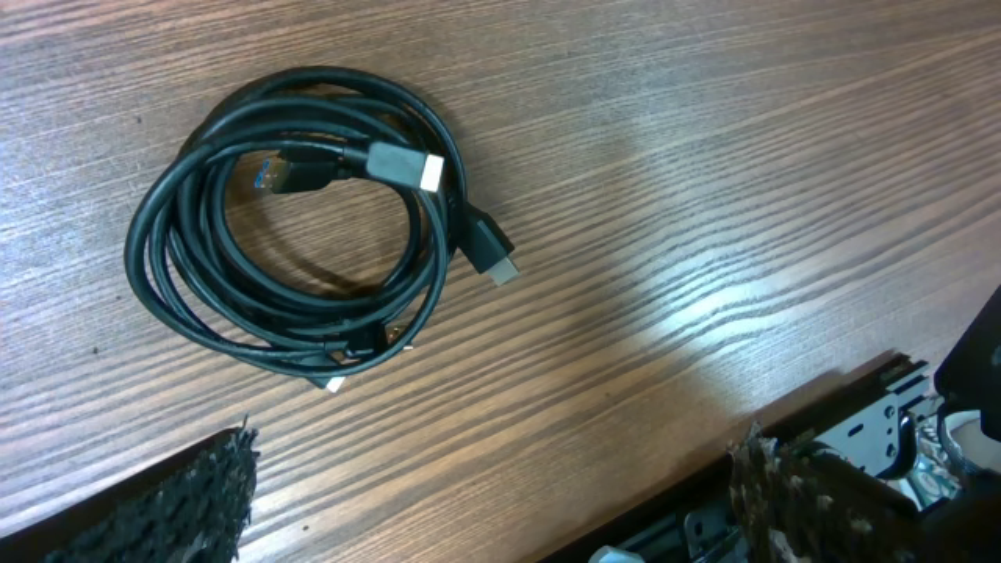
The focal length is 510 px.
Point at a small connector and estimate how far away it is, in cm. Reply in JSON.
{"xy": [485, 244], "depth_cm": 23.0}
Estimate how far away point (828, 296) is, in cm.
36.7
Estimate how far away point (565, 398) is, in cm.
30.9
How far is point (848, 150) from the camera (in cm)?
34.0
